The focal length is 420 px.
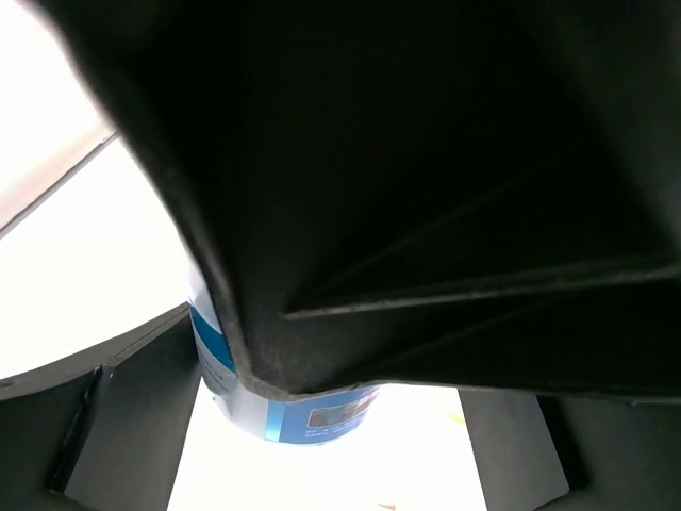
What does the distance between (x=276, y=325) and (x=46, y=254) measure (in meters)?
0.534

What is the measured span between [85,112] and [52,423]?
0.560 meters

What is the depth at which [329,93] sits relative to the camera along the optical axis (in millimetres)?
36

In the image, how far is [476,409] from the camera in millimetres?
116

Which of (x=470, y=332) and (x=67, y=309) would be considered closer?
(x=470, y=332)

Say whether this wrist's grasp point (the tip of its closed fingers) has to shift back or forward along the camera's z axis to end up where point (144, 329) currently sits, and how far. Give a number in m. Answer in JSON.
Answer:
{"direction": "back", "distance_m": 0.039}

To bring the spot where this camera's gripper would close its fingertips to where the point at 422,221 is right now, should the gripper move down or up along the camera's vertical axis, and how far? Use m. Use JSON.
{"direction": "up", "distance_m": 0.021}

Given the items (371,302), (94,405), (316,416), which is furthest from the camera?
(316,416)

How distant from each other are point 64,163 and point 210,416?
38.0cm

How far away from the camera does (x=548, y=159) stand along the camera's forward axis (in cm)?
3.9

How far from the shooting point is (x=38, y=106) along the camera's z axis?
0.468 metres

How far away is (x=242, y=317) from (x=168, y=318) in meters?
0.070

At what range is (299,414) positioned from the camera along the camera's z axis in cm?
10.4

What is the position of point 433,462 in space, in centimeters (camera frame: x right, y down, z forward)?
(7.7, 17.1, 35.3)

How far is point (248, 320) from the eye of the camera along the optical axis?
0.062 metres

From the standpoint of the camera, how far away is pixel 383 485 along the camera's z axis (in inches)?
13.80

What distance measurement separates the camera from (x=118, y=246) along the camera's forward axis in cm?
47.1

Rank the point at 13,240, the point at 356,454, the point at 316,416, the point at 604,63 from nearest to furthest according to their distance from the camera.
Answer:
the point at 604,63 → the point at 316,416 → the point at 356,454 → the point at 13,240

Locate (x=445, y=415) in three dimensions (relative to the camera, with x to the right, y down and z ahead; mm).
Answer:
(90, 136, 367)

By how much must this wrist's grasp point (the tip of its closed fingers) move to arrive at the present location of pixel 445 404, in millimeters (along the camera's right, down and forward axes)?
(96, 111, 220)

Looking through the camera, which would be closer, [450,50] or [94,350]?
[450,50]

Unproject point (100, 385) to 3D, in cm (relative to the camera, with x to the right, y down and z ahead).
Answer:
(-4.8, 2.5, 8.1)

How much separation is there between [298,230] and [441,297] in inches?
0.73

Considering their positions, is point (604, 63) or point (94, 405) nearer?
point (604, 63)

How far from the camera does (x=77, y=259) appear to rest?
0.470 meters

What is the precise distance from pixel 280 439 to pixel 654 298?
0.323 feet

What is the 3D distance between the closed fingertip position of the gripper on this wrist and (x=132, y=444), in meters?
0.074
